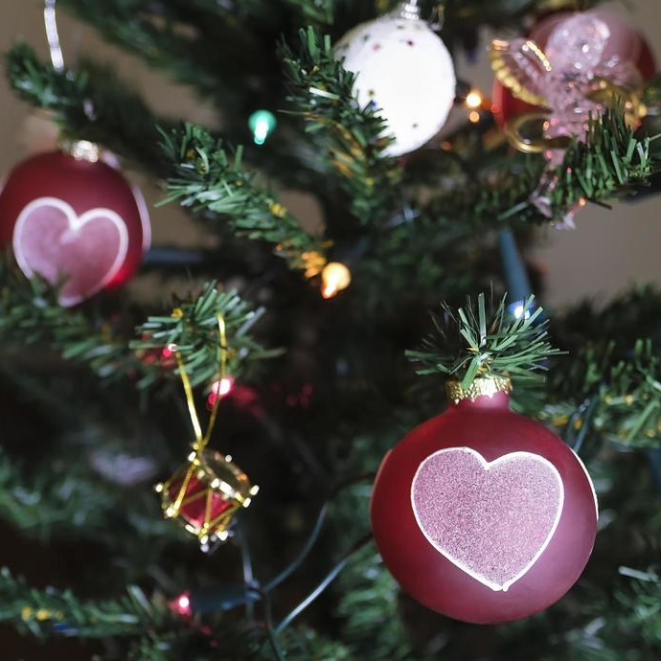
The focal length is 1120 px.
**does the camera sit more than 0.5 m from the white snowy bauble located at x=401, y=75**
No

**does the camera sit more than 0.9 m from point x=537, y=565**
No

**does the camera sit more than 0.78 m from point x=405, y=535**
No

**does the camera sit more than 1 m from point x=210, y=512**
No

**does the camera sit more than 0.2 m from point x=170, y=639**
Yes

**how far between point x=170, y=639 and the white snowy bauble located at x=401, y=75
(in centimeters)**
~23.3 cm

